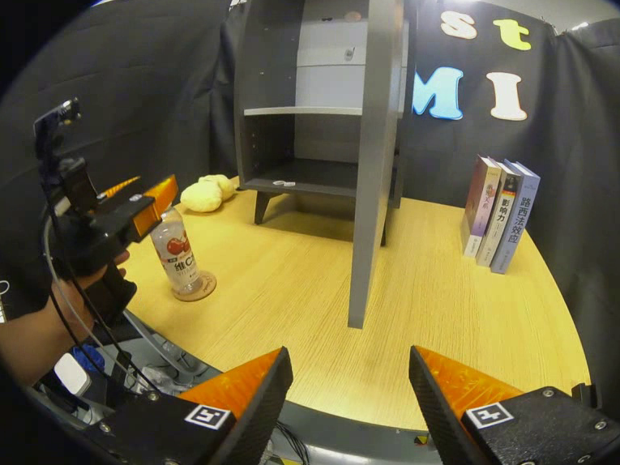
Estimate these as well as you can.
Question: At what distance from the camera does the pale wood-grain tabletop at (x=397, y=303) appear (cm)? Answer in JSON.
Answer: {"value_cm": 39.4}

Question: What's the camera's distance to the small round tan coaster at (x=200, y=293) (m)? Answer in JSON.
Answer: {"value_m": 0.416}

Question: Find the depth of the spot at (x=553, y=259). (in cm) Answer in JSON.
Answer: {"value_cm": 54.4}

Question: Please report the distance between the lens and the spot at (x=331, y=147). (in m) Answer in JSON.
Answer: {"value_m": 0.685}

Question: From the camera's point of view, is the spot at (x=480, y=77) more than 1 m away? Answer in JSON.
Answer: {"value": false}

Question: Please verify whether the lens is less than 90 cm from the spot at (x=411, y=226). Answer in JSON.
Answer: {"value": true}

